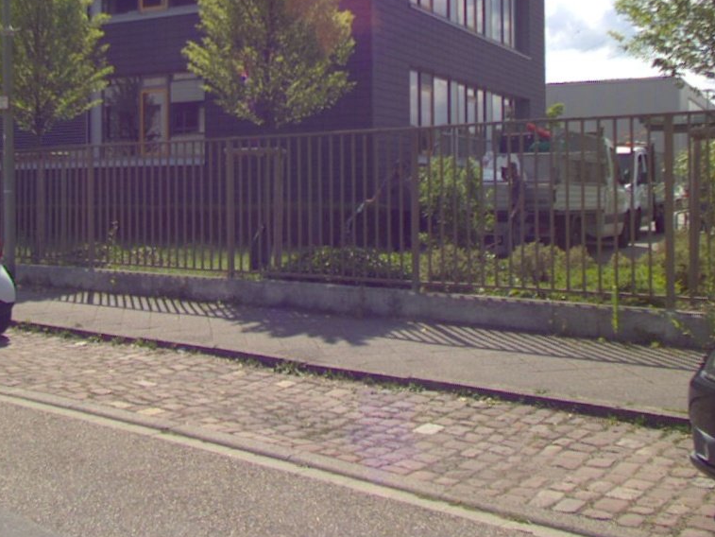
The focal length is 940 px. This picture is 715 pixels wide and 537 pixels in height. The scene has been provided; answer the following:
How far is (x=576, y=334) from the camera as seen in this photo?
8.70m

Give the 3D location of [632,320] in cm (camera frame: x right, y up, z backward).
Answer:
(231, -41, -844)

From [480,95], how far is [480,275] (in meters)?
20.8

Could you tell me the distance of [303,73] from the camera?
12.1m

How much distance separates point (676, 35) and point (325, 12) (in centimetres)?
455

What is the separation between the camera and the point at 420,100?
977 inches

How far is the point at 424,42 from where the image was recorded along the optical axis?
79.6 feet

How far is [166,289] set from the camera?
37.7 ft

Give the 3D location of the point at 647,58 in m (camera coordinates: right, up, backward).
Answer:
(2.92, 2.09, -9.79)

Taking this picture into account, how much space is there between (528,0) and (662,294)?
2710 cm

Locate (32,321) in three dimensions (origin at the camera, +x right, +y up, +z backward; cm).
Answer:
(-363, -59, -1029)

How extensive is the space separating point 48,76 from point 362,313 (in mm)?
7744

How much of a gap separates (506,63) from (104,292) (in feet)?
71.6

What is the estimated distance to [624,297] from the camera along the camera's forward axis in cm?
896

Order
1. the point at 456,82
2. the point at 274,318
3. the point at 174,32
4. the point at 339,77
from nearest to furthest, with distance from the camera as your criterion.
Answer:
the point at 274,318
the point at 339,77
the point at 174,32
the point at 456,82

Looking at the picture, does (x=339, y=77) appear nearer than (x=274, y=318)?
No

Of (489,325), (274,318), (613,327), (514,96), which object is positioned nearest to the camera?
(613,327)

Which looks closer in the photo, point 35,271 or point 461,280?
point 461,280

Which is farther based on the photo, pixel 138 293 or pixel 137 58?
pixel 137 58

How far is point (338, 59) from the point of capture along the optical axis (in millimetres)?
12360

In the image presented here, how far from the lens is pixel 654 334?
8.40 meters

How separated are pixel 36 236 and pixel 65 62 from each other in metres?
3.41

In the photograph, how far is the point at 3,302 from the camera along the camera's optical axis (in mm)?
9361
